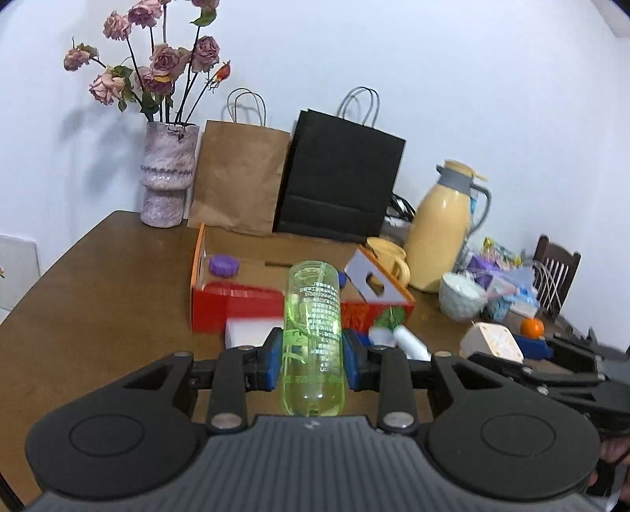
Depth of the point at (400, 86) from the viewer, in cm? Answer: From where the picture was taken, the point at (400, 86) is about 67.4 centimeters away.
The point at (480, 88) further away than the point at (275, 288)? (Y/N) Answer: Y.
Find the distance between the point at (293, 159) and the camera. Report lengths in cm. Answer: The depth at the point at (293, 159) is 61.5 centimeters.
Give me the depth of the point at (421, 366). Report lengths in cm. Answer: The depth of the point at (421, 366) is 9.9 centimeters.
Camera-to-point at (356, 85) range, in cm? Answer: The image puts the point at (356, 85) at a depth of 65.4 centimeters.
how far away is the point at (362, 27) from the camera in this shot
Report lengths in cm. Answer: The point at (362, 27) lies at roughly 58.0 centimeters from the camera.
